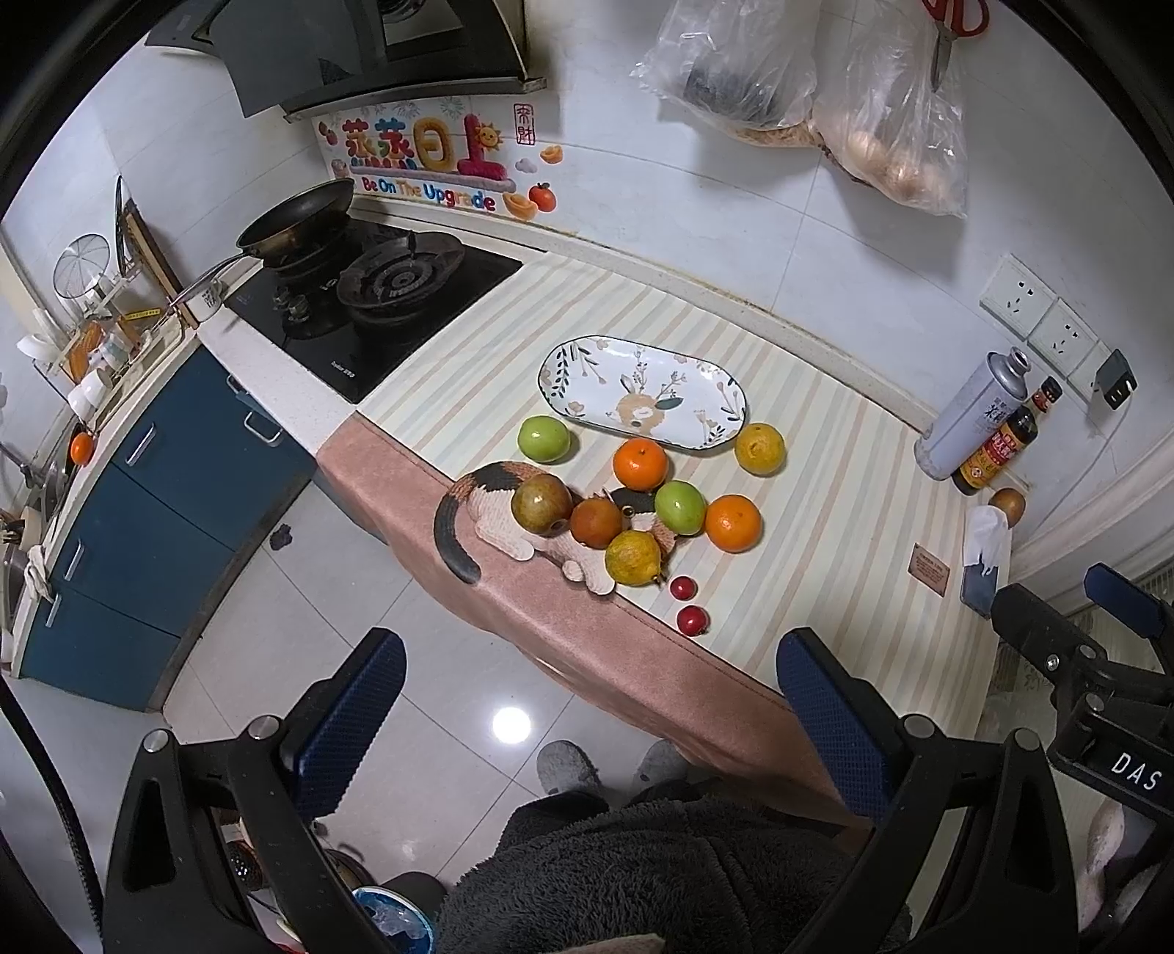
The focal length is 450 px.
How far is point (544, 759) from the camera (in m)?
1.03
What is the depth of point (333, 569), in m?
1.30
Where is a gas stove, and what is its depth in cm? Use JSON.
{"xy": [381, 293], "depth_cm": 69.6}
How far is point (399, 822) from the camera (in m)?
0.95
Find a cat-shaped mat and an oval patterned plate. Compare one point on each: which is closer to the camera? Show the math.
Cat-shaped mat: pixel (499, 514), depth ~ 52.4 cm
Oval patterned plate: pixel (640, 392), depth ~ 60.0 cm
Depths: 52.4 < 60.0
Answer: cat-shaped mat
